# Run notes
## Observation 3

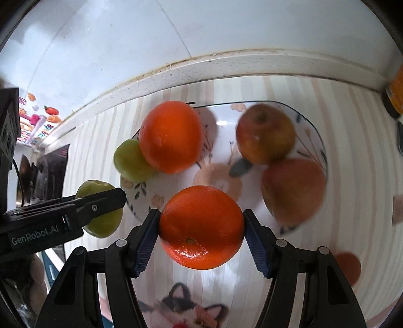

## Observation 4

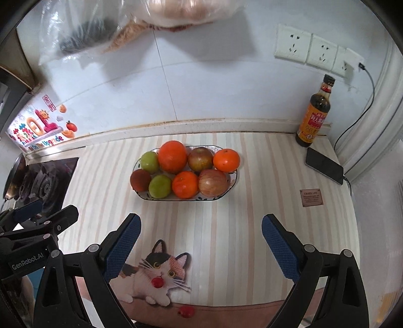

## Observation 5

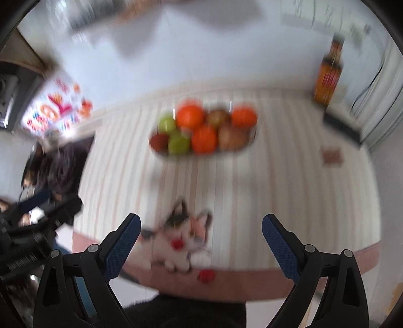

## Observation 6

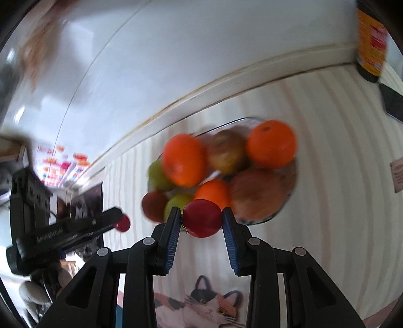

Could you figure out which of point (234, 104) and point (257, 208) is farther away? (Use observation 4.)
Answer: point (234, 104)
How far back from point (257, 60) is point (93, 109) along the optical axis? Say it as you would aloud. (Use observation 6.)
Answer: five centimetres
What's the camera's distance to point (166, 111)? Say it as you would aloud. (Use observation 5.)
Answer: forty-nine centimetres
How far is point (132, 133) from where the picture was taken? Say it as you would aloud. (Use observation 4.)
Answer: fifty centimetres
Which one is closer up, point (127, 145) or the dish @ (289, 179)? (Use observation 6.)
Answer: the dish @ (289, 179)
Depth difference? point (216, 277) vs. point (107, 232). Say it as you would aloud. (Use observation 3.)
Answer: four centimetres
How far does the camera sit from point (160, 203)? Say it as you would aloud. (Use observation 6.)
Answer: twenty-five centimetres
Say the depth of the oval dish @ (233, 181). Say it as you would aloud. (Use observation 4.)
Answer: thirty-seven centimetres
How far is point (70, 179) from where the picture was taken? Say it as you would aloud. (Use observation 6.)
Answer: sixty-six centimetres
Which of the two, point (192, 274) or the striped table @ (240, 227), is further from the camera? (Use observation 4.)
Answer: the striped table @ (240, 227)
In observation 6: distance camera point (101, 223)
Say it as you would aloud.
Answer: fourteen centimetres
